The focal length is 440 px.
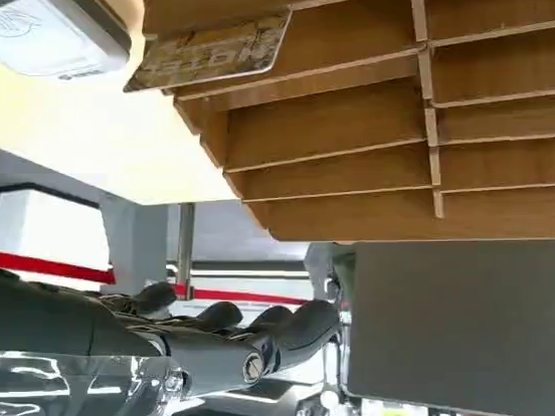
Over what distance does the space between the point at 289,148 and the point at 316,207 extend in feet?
0.173

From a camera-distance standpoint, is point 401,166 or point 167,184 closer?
point 401,166

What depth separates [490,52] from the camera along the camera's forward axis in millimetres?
169

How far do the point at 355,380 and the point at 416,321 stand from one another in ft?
0.205

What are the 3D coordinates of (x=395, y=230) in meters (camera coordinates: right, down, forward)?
(0.062, 0.012, 0.238)

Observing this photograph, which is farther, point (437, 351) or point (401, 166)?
point (437, 351)

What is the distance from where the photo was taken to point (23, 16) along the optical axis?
0.224 meters

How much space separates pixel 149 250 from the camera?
1520 millimetres

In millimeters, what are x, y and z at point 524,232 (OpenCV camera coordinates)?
(116, 12, 218)

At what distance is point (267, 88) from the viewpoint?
205 mm

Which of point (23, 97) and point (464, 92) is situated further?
point (23, 97)

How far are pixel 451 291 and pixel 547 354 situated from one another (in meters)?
0.067

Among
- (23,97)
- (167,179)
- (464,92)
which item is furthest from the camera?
(167,179)

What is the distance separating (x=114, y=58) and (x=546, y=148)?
0.789ft

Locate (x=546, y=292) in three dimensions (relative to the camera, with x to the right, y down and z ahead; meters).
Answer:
(0.183, 0.058, 0.318)

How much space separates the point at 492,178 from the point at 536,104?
3.6 centimetres

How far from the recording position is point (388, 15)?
0.530ft

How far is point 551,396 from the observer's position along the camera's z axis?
29.4cm

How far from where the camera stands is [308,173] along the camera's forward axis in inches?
9.18

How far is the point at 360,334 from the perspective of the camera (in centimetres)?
33.4

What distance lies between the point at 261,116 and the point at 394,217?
0.089 meters

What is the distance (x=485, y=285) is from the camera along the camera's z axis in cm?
32.6

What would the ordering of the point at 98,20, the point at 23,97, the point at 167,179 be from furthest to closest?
the point at 167,179
the point at 23,97
the point at 98,20
